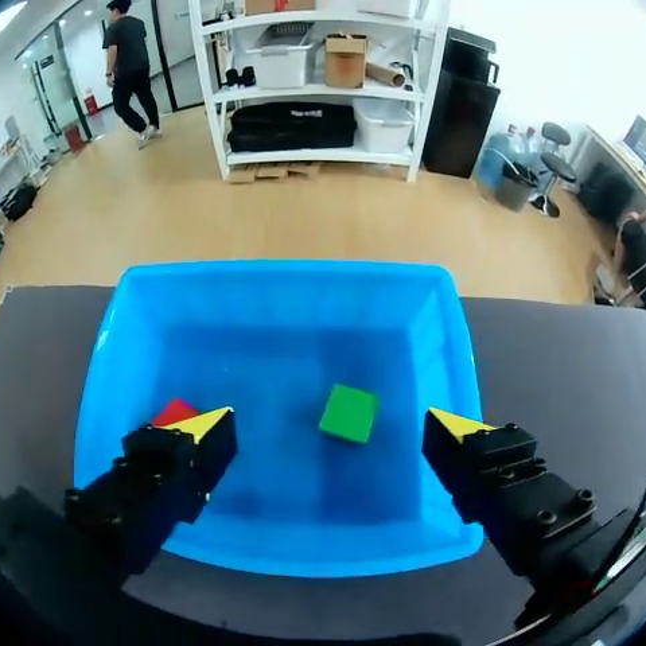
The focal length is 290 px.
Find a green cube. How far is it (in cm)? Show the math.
Location: (351, 409)
Edges: (326, 406), (374, 421)
Span in pixels = sqrt((374 - 326)**2 + (421 - 406)**2) = 50 px
Physical span ~ 3.2 cm
Depth = focal length * physical span / span in pixels = 290 * 3.2 / 50 = 18.6 cm
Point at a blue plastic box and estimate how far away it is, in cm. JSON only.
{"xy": [256, 337], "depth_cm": 21.5}
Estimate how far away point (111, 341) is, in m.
0.141
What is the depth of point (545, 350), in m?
0.224
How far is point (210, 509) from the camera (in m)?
0.148
